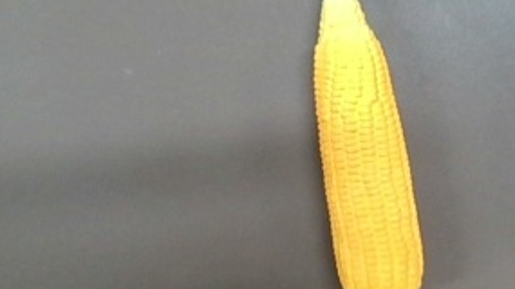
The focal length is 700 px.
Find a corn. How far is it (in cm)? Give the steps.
Position in the image: (376, 233)
Endpoints: (322, 169), (408, 156)
Span in pixels = sqrt((408 - 322)^2 + (169 - 156)^2) = 87 px
Actual span ≈ 4.7 cm
Distance from the camera = focal length * actual span / span in pixels = 700 * 4.7 / 87 = 37.8 cm
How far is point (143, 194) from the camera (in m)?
0.43
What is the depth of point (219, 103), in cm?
41.6
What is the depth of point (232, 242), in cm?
43.2
